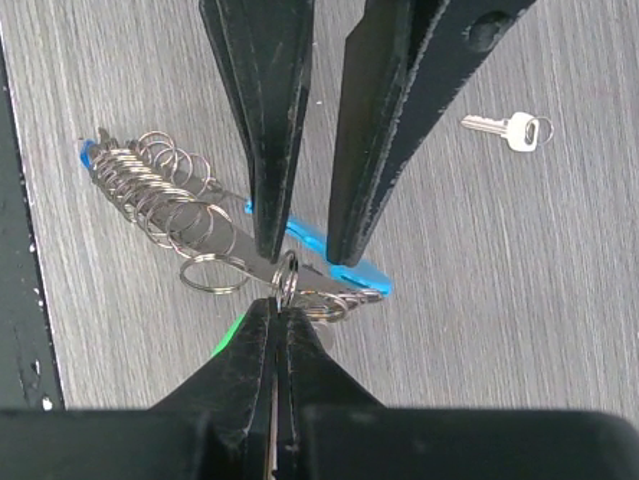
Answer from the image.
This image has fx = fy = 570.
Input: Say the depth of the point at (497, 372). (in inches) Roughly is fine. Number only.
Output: 14
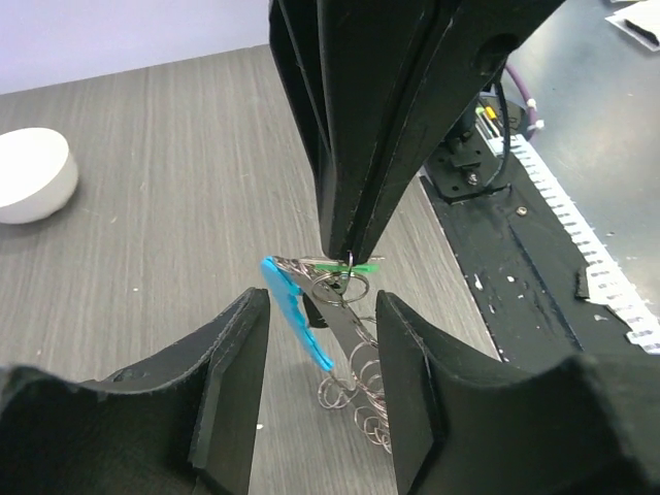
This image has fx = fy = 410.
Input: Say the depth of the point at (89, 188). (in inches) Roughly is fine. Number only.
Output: 18
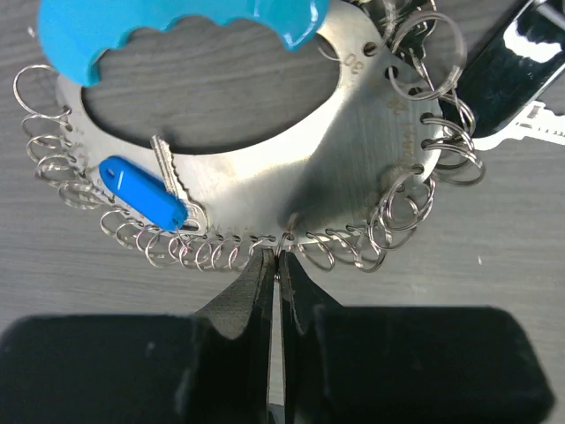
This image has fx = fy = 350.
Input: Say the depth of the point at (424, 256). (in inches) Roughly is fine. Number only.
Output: 6
